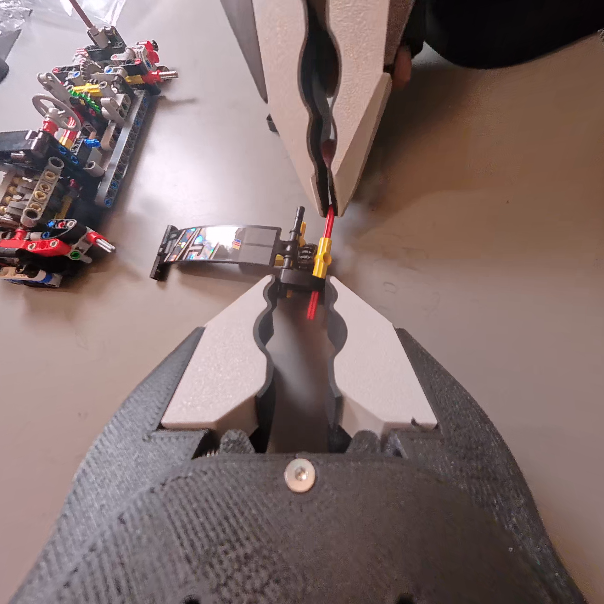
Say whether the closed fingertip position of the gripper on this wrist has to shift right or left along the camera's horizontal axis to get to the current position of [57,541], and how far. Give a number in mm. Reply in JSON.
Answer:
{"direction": "left", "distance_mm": 43}

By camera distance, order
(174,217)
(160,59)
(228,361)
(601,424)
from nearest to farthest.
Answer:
(228,361)
(601,424)
(174,217)
(160,59)

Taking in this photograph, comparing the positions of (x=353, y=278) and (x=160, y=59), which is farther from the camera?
(x=160, y=59)

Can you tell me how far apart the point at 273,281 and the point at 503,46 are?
237mm

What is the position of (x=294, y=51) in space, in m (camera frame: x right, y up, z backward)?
(-0.003, 0.118, -0.119)

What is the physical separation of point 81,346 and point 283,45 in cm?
21.0

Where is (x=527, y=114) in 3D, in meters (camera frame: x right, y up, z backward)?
(0.152, 0.127, -0.171)

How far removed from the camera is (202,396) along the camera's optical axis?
69 millimetres

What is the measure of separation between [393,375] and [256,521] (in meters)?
0.051

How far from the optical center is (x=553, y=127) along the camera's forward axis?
0.166 m

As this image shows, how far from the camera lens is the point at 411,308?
14.5cm

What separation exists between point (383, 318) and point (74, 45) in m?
0.443

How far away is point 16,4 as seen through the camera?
0.992ft

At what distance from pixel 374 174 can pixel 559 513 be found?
0.201 metres

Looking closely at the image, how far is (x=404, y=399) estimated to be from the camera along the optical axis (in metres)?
0.069

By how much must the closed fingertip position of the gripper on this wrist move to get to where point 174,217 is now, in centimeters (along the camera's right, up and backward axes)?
(-9.5, 4.9, -3.7)

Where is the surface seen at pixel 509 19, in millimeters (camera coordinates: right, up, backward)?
(143, 196, -175)

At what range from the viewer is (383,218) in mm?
164

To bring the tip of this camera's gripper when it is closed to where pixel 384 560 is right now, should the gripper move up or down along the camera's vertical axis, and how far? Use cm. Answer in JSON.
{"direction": "down", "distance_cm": 5.5}

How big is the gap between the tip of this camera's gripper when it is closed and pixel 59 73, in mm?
285

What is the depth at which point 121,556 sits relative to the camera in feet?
0.132

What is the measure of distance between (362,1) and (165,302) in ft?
0.592

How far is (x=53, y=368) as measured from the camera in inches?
6.52

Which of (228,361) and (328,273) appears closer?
(228,361)

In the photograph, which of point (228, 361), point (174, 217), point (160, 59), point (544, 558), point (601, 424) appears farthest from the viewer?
point (160, 59)

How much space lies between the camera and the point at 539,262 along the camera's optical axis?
0.466 feet

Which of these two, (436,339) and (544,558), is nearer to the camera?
(544,558)
